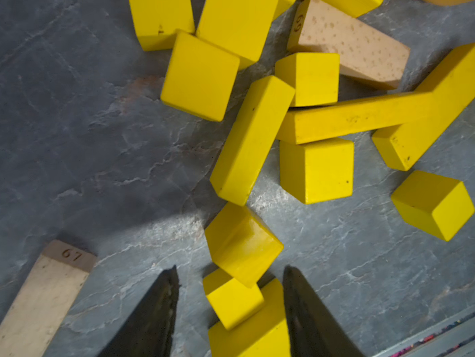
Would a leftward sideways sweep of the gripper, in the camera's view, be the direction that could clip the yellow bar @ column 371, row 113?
no
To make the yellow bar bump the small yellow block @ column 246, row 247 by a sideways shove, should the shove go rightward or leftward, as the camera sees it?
leftward
